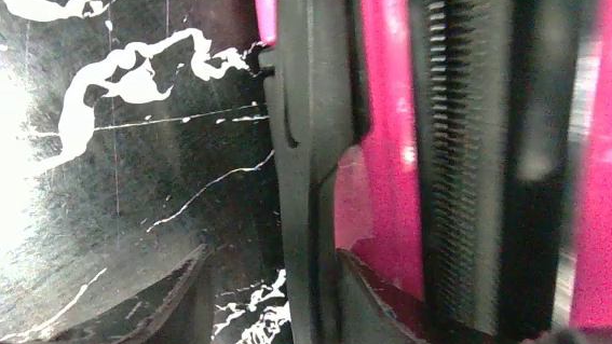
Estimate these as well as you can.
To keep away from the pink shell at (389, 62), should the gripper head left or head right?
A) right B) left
B) left
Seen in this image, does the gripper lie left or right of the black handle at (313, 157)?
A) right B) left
B) left
